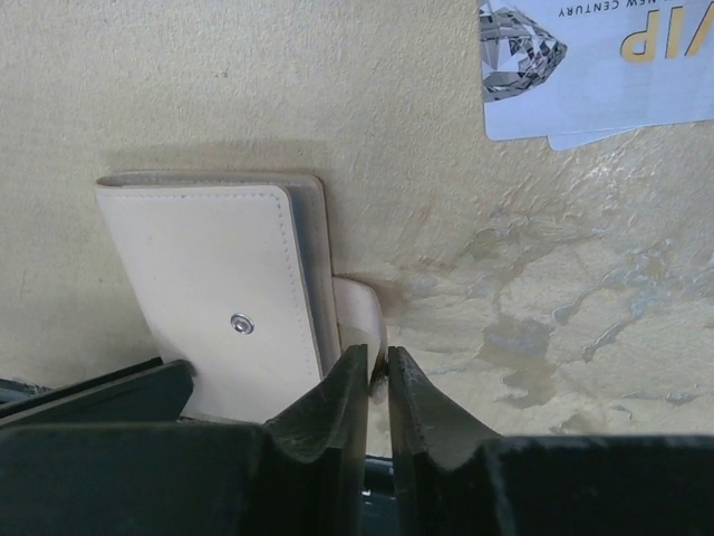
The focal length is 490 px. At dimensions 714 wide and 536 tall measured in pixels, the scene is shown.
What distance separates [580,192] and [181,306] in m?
0.145

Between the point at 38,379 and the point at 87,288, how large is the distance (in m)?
0.082

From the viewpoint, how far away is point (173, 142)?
169 mm

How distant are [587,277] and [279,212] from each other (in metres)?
0.106

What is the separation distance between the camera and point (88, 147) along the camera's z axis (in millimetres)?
178

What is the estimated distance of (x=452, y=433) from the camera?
7.8cm

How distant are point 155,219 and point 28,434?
0.141 m

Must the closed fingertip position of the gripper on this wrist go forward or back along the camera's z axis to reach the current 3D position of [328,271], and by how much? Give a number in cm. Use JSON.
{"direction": "forward", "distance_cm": 3.0}

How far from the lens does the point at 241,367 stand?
0.190 m

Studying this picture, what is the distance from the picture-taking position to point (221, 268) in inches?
6.59

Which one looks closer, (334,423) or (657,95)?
(334,423)

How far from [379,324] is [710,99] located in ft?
0.413

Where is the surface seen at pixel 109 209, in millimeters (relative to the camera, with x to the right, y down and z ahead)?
(-84, -20, 169)

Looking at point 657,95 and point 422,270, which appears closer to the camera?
point 657,95

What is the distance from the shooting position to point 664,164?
0.138 metres

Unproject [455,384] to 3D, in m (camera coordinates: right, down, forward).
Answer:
(0.042, 0.049, 0.202)

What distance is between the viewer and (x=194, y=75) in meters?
0.155

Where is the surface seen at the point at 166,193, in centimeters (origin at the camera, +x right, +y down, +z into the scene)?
(-6.0, -2.4, 15.8)

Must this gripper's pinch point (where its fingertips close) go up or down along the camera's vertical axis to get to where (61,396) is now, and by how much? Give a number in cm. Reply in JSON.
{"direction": "down", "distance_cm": 2.4}

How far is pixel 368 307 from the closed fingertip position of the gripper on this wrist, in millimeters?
38

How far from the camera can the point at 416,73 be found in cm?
14.0

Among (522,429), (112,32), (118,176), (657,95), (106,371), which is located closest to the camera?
(657,95)

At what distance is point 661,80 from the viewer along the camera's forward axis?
126 mm

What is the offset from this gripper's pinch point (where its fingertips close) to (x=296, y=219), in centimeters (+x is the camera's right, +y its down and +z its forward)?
(-2.5, -4.3, 0.6)

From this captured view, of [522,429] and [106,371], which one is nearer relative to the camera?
[522,429]

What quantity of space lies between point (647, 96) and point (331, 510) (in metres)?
0.136

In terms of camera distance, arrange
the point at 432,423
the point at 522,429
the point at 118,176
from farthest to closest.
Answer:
the point at 522,429 → the point at 118,176 → the point at 432,423
